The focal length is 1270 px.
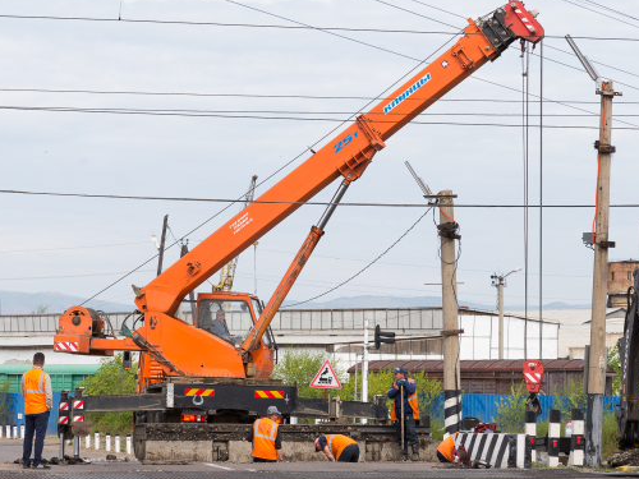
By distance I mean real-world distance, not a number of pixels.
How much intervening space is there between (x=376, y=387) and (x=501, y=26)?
116ft

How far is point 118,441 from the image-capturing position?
38.7 metres

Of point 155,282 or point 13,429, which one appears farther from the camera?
point 13,429

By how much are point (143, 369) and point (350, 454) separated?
4.81 m

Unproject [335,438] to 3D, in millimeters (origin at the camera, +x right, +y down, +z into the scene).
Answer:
(279, 3497, 22365)

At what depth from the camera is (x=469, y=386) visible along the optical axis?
63.8m

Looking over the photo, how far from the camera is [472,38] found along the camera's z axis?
76.8 feet

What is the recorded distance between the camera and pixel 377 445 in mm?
25158

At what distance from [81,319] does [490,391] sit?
131ft

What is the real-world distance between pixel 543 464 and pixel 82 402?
8.56m

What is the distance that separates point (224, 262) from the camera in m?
24.3

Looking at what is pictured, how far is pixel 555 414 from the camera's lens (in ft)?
70.9

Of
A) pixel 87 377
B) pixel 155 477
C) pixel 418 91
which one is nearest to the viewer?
pixel 155 477

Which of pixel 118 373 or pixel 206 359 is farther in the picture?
pixel 118 373

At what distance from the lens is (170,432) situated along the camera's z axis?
76.1 feet

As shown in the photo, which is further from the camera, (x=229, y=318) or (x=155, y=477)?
(x=229, y=318)

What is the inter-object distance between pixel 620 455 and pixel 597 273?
10.7 ft

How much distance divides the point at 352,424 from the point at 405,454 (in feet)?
4.20

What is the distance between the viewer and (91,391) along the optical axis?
5620 cm

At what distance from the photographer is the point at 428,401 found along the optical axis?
50.2m

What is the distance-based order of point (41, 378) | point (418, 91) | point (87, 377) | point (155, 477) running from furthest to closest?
point (87, 377) > point (418, 91) > point (41, 378) > point (155, 477)

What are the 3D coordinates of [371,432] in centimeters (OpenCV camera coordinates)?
(102, 382, 2523)

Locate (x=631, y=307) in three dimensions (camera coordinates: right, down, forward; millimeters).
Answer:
(5471, 1186, 22428)
